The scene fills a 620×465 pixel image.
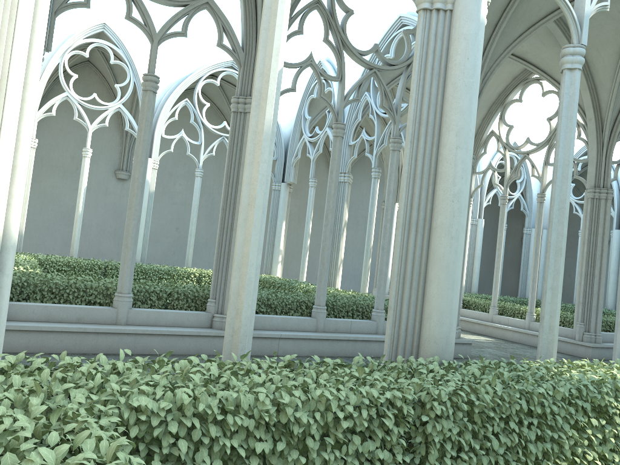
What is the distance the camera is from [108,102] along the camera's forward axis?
19644 mm

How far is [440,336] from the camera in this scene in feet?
14.1

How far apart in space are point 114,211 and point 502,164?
17.2 meters

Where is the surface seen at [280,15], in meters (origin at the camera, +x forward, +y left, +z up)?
(3.87, 0.21, 1.56)

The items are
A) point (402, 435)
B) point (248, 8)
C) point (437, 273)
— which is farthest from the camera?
point (248, 8)

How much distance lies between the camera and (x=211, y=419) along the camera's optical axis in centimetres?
259

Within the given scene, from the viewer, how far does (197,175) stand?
1696cm

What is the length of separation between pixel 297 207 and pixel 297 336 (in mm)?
14892

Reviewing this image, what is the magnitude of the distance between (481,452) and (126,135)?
18822mm

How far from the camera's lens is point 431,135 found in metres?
4.51

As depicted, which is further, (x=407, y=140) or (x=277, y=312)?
(x=277, y=312)

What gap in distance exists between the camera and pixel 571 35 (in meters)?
5.49

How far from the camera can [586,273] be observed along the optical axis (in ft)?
42.4

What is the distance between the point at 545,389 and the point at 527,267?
2196cm

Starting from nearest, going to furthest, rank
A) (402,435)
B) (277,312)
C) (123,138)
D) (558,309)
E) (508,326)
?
(402,435) < (558,309) < (277,312) < (508,326) < (123,138)

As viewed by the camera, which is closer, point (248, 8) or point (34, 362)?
point (34, 362)

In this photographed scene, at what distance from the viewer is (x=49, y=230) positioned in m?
18.8

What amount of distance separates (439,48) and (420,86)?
0.36 m

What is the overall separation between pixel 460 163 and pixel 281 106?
51.5 feet

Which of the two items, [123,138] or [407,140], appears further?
[123,138]

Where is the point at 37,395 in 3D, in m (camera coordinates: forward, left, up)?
(2.23, 1.13, -0.68)

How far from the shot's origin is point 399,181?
20.1 metres

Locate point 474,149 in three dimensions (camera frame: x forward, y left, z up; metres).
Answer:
(16.98, -5.22, 2.63)
